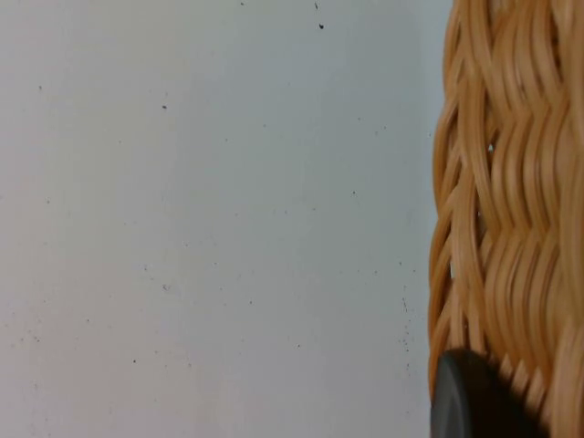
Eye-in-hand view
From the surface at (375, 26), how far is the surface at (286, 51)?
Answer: About 5.9 centimeters
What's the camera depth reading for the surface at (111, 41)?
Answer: About 25.1 centimeters
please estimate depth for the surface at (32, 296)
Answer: About 23.5 centimeters
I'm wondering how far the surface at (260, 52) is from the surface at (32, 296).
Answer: About 15.5 centimeters
